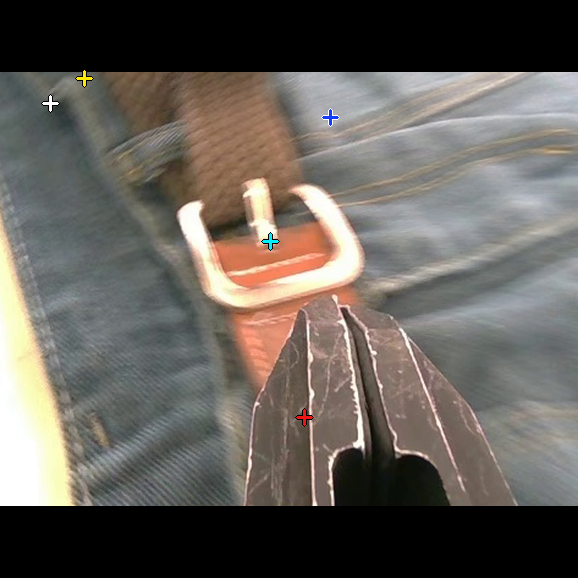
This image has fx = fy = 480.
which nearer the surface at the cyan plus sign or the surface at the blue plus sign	The surface at the cyan plus sign
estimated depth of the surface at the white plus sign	15.5 cm
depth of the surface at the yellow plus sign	15.2 cm
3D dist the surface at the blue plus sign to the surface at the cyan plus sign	6.8 cm
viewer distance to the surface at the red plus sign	6.3 cm
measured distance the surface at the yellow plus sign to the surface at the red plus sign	14.0 cm
